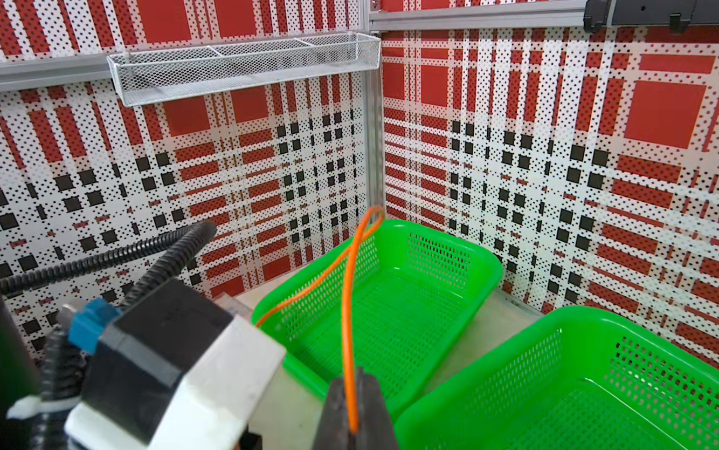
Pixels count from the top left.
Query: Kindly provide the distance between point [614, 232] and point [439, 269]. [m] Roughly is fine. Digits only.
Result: 0.28
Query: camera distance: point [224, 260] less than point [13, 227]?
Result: no
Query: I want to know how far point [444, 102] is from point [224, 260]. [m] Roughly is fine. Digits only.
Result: 0.54
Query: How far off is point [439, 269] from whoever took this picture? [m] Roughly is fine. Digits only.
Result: 0.70
